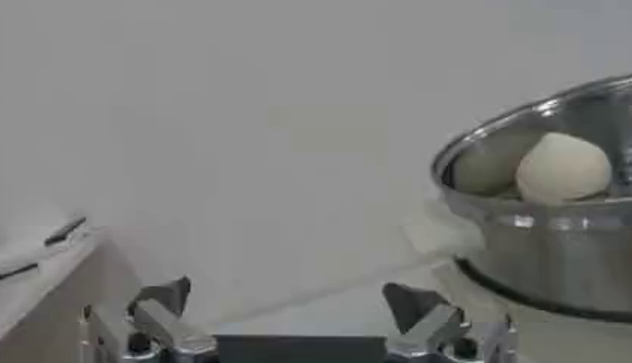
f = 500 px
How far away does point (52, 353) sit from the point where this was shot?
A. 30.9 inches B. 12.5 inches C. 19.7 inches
A. 30.9 inches
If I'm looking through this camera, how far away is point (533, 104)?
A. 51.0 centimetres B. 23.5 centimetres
A. 51.0 centimetres
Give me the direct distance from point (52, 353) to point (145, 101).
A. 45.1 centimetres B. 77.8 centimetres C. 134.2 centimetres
A. 45.1 centimetres
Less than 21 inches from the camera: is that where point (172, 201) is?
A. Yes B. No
B. No
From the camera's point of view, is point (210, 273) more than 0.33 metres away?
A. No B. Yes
B. Yes
